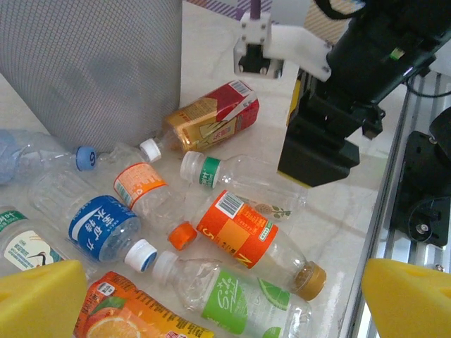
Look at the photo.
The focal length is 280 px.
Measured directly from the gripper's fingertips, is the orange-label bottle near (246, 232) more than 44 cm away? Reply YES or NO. NO.
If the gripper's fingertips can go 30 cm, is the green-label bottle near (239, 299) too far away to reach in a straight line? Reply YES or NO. NO.
